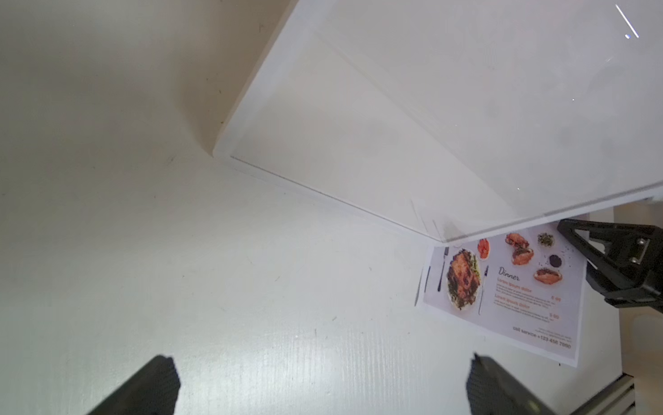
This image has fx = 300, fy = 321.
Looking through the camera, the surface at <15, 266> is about 0.146m away.
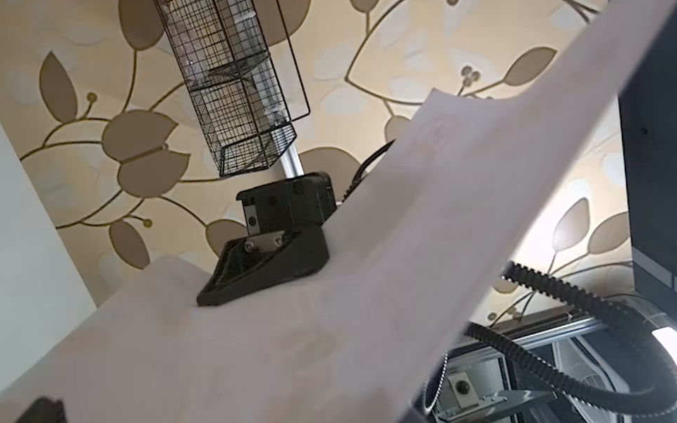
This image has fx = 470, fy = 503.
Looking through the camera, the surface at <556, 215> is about 0.959m away.
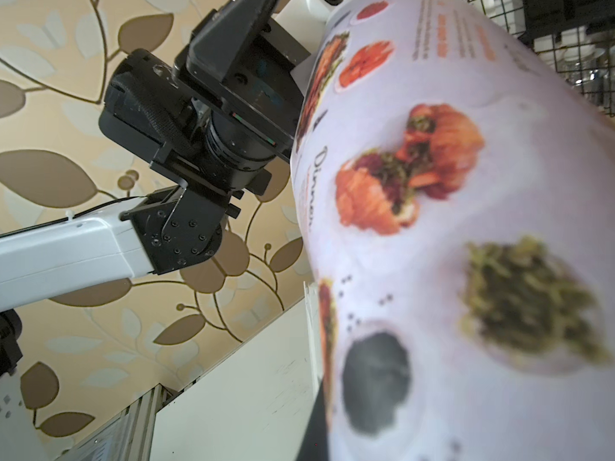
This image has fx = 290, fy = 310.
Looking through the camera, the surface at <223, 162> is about 0.215m away.
